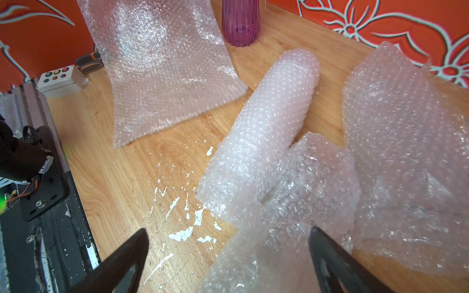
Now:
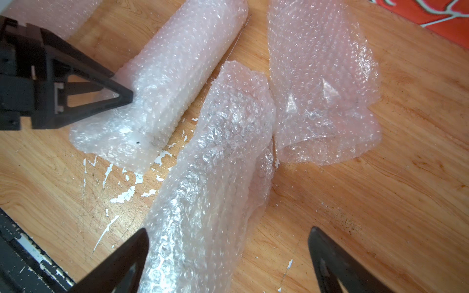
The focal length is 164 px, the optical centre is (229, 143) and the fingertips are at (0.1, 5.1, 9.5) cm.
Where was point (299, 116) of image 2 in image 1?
[395, 208]
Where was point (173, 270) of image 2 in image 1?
out of view
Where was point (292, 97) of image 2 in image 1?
[382, 182]
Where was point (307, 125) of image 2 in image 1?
[410, 223]
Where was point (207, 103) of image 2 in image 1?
[287, 169]
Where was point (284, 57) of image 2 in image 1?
[369, 137]
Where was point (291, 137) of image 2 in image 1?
[384, 230]
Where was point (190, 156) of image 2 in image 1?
[272, 224]
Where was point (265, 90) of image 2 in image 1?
[352, 169]
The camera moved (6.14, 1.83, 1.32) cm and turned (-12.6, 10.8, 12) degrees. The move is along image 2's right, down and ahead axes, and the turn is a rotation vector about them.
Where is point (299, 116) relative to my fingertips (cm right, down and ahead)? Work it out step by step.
In image 1: (395, 208)
Lens distortion: small
Without the rotation = (395, 208) rotated by (12.6, -10.8, -12) degrees = (342, 137)
Shift in x = 342 - 299 = 43 px
Pixels from centre = 342 - 229 = 113 px
Depth = (focal length · move right - pixels from centre · move ahead) / shift = (164 · 6.14 - 113 · 1.32) / 43 = (1006.96 - 149.16) / 43 = 857.8 / 43 = 19.9 cm
Right of the camera ≈ 8.4 cm
Down from the camera ≈ -3.1 cm
From the fingertips = (right, down, depth) - fingertips = (8.4, -3.1, 19.9) - (0.1, 5.1, 9.5) = (8.3, -8.2, 10.4) cm
If I closed now, would that point be between the fingertips? no
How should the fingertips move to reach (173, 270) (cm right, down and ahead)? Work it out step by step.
In image 1: out of view, so can't triangulate
Estimated depth ≈ 13.6 cm
Right of the camera ≈ -4.7 cm
Down from the camera ≈ 9.8 cm
From the fingertips = (right, down, depth) - fingertips = (-4.7, 9.8, 13.6) - (0.1, 5.1, 9.5) = (-4.8, 4.7, 4.1) cm
If I closed now, would that point be between the fingertips? no
